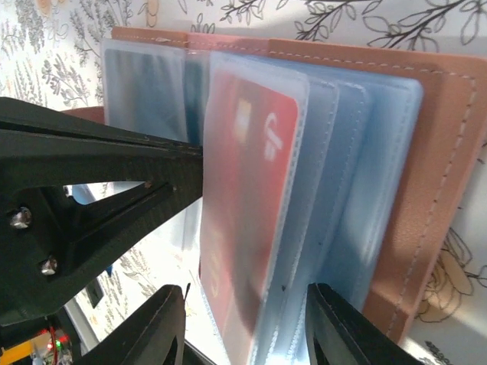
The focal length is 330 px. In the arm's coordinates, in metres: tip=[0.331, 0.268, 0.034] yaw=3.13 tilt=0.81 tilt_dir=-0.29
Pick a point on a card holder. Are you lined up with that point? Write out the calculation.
Card holder: at (461, 79)
Spot straight below the gripper: (251, 300)
Offset right in the image ≈ 0.040 m
Offset up in the image ≈ 0.059 m
Image right, in the arm's axes = (cos(yaw), sin(yaw)) = (cos(3.13), sin(3.13)) = (-1.000, 0.012)
Image up, in the arm's axes = (-sin(yaw), cos(yaw)) = (-0.012, -1.000)
Move = offset right × image right + offset up × image up = 0.040 × (-1.000, 0.012) + 0.059 × (-0.012, -1.000) = (-0.041, -0.059) m
Target = tip + move = (0.331, 0.268) + (-0.041, -0.059) = (0.290, 0.209) m
Distance to move = √((-0.041)² + (-0.059)²) = 0.072 m
Lined up (within 0.02 m)? 0.072 ≥ 0.02, so no
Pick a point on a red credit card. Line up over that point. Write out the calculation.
Red credit card: at (251, 115)
Spot straight below the gripper: (251, 300)
Offset right in the image ≈ -0.004 m
Offset up in the image ≈ 0.053 m
Image right, in the arm's axes = (cos(yaw), sin(yaw)) = (cos(3.13), sin(3.13)) = (-1.000, 0.012)
Image up, in the arm's axes = (-sin(yaw), cos(yaw)) = (-0.012, -1.000)
Move = offset right × image right + offset up × image up = -0.004 × (-1.000, 0.012) + 0.053 × (-0.012, -1.000) = (0.003, -0.053) m
Target = tip + move = (0.331, 0.268) + (0.003, -0.053) = (0.334, 0.215) m
Distance to move = √(0.003² + (-0.053)²) = 0.053 m
Lined up before moving (within 0.02 m)? 0.053 ≥ 0.02, so no
